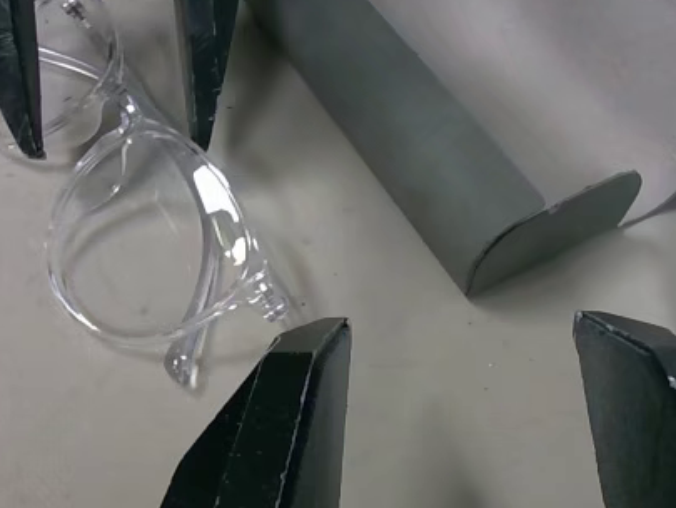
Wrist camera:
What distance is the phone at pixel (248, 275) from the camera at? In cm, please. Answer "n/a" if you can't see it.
n/a
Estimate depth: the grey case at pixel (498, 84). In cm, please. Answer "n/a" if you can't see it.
21.8
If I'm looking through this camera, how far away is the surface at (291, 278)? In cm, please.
16.7
